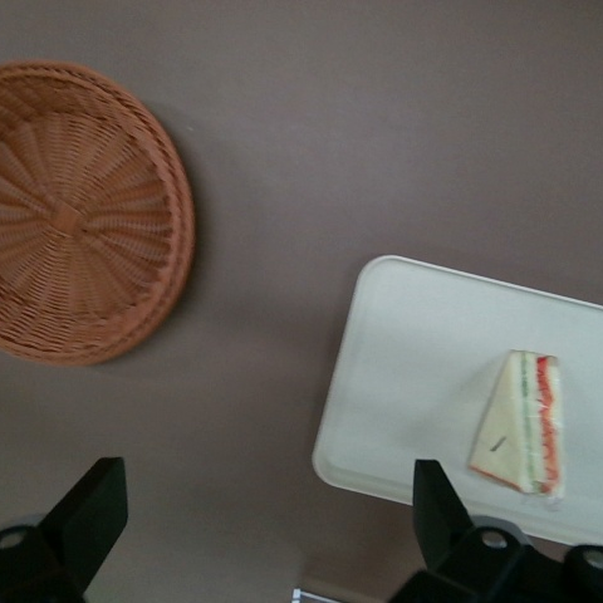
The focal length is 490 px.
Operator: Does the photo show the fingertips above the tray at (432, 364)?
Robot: Nope.
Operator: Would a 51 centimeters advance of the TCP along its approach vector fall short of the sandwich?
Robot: nope
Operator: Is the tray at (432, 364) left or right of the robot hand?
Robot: Looks like right.
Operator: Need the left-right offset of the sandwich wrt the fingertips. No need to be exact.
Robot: 22 centimeters right or so.
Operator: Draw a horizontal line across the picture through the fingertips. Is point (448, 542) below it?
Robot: Yep.
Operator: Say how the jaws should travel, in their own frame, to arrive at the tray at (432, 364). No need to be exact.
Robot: You'd move 15 centimeters right, 7 centimeters down and 35 centimeters forward.
